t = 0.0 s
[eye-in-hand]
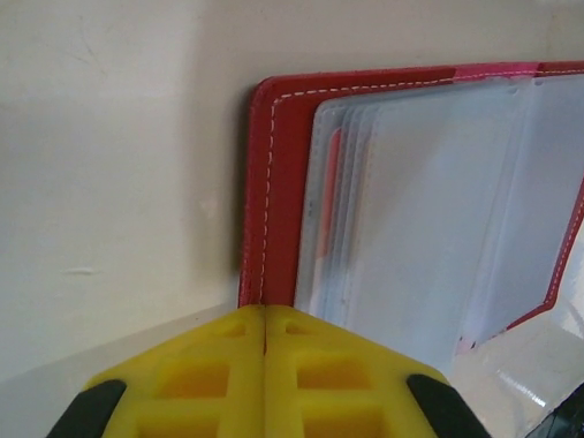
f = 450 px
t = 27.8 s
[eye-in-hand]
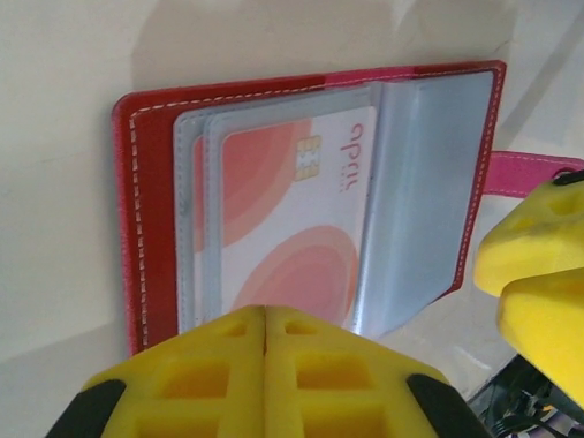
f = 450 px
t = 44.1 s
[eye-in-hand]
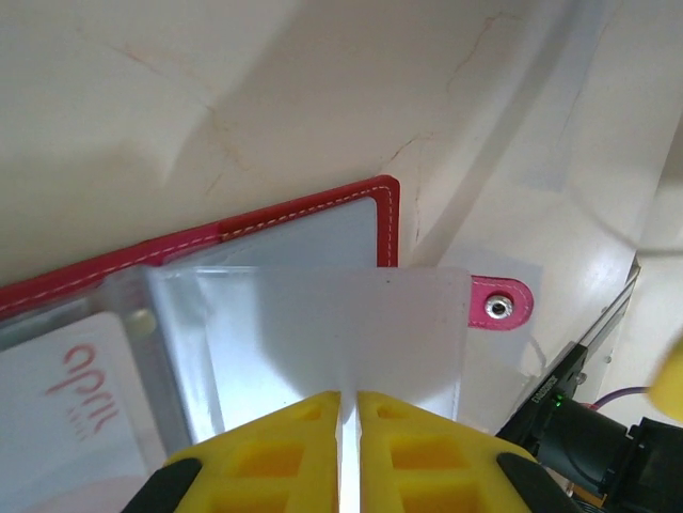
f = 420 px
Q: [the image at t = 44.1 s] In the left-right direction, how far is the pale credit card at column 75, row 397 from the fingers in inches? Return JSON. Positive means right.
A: {"right_in": -2}
